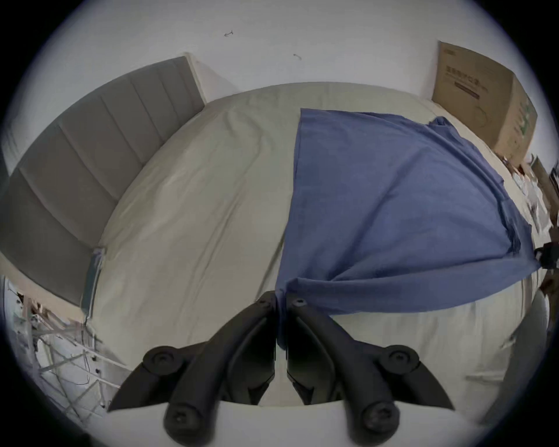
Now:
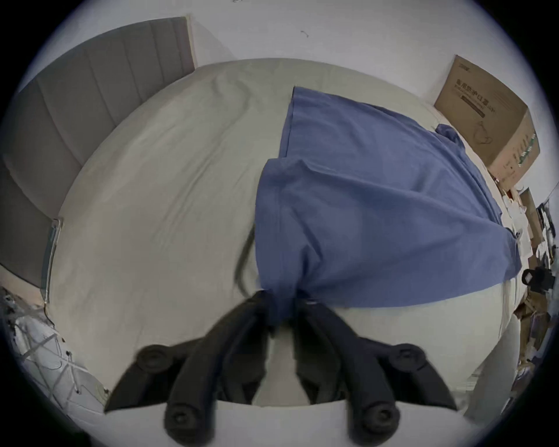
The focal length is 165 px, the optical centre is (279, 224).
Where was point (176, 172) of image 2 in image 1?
[214, 205]
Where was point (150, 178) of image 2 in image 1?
[192, 212]
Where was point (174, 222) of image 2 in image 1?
[220, 243]
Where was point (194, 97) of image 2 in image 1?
[213, 137]
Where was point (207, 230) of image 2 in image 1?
[246, 247]
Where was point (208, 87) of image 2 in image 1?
[223, 127]
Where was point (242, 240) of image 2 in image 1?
[273, 250]
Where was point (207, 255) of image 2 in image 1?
[248, 264]
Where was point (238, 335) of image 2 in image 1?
on the gripper
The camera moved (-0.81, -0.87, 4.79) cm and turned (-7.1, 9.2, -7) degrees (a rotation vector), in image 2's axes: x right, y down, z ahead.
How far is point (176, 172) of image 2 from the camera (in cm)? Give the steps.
In image 1: (214, 205)
Lens distortion: too large to triangulate
Depth ~ 16.2 cm
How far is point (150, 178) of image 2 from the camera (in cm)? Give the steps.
In image 1: (192, 212)
Lens distortion: too large to triangulate
Depth ~ 15.8 cm
